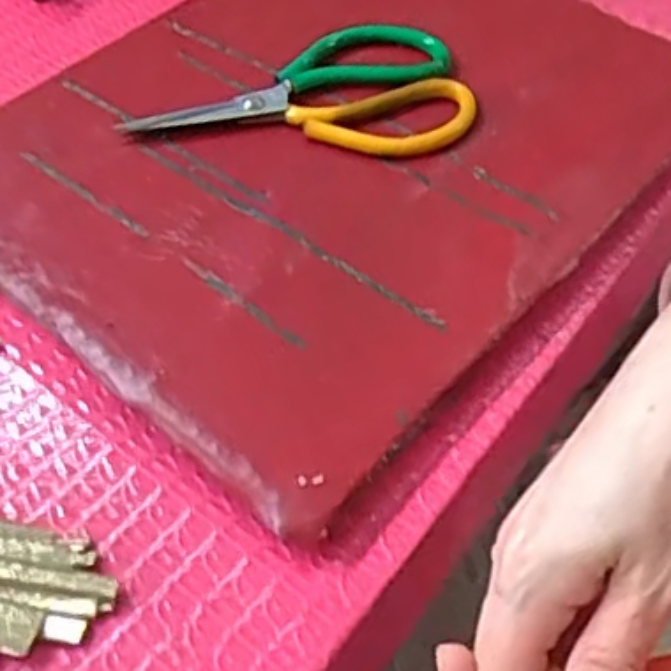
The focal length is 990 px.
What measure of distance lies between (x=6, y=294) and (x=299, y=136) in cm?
17.6

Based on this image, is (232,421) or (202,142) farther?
(202,142)

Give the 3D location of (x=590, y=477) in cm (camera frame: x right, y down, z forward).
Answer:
(6.9, 3.8, 26.4)

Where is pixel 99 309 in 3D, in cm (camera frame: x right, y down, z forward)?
(-11.1, -1.2, 47.1)

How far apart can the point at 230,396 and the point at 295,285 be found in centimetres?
7.3

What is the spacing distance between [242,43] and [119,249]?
0.179m

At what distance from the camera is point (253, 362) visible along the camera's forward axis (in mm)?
450

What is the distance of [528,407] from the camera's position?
47.1 cm

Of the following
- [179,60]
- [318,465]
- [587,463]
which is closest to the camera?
[587,463]

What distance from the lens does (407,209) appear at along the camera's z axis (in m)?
0.509

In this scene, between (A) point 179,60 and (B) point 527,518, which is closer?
(B) point 527,518

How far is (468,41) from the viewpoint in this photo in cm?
61.1

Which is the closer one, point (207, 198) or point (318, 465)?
point (318, 465)

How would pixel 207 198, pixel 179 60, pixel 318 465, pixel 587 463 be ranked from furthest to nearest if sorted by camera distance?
1. pixel 179 60
2. pixel 207 198
3. pixel 318 465
4. pixel 587 463

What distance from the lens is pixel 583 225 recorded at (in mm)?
505

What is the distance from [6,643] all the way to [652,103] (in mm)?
443

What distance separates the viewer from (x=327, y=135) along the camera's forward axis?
544mm

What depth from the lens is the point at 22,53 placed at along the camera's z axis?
2.064ft

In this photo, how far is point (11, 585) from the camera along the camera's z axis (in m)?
0.398

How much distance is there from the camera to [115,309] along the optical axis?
18.56 inches

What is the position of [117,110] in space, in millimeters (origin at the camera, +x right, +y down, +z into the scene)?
(-123, -128, 560)

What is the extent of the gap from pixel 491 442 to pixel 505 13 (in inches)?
12.75

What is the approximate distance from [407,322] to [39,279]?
0.177m
